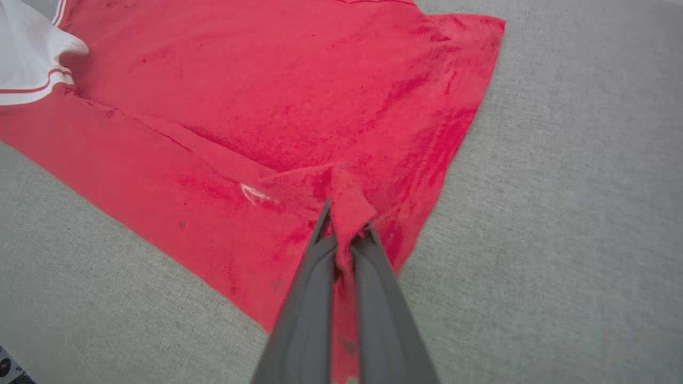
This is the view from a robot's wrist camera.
**What's the depth of the point at (231, 318) in this frame?
[A] 29 cm
[B] 57 cm
[C] 14 cm**
C

**What distance separates the point at (295, 213) from the camera?
[A] 31 cm
[B] 66 cm
[C] 15 cm
[D] 7 cm**
C

**Figure out whether the point at (421, 315) or the point at (384, 103) is nearer the camera.
[A] the point at (421, 315)
[B] the point at (384, 103)**
A

**what depth is the point at (446, 198) at
[A] 15 cm
[B] 27 cm
[C] 50 cm
[D] 93 cm**
A

**Taking depth into account, what's the distance between the point at (471, 339) and the point at (77, 216)?
[A] 41 cm
[B] 26 cm**
B

**Estimate depth: the point at (77, 216).
[A] 9 cm
[B] 4 cm
[C] 36 cm
[D] 18 cm**
D

**distance from camera to the point at (471, 339)?
[A] 8 cm
[B] 19 cm
[C] 30 cm
[D] 12 cm**
D

**Distance from the point at (384, 103) to the point at (295, 213)?
[A] 9 cm
[B] 15 cm
[C] 6 cm
[D] 3 cm**
A

